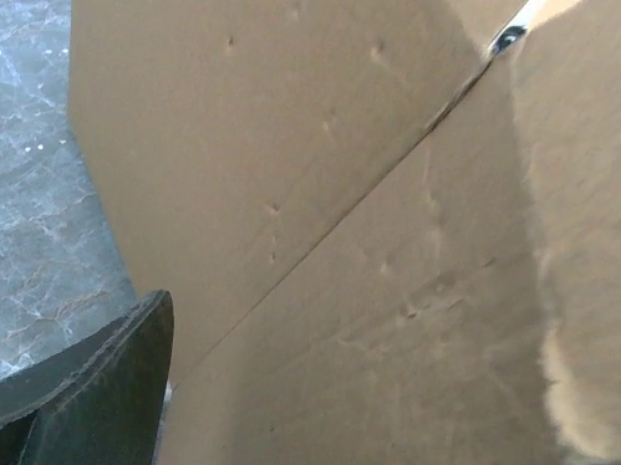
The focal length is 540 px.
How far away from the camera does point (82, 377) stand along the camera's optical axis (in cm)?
8.7

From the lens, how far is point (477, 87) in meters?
0.09

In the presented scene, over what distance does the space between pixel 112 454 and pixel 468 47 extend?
9.2 centimetres

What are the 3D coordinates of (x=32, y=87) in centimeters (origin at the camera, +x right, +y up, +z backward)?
(-17.6, 9.2, -33.2)

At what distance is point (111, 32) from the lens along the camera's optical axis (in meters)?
0.22

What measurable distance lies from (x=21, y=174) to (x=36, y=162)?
0.040 ft

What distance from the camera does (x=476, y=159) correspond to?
8.5 cm

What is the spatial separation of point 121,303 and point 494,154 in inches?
10.45

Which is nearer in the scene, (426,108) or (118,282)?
(426,108)

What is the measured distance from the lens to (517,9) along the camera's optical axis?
0.264ft

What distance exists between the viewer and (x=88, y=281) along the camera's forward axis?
0.985 ft

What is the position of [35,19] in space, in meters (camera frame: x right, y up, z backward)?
(-0.185, 0.143, -0.351)

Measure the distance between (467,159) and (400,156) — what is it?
1.6 centimetres

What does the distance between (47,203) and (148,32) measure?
0.536ft

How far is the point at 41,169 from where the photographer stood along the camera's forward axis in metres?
0.31

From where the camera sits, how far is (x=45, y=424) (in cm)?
7.0

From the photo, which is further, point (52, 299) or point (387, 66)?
point (52, 299)

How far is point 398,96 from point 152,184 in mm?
151

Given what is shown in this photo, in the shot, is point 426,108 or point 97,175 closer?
point 426,108

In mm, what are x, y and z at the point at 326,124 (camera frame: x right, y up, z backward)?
(3, 23, -114)

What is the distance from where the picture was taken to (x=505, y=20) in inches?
3.19
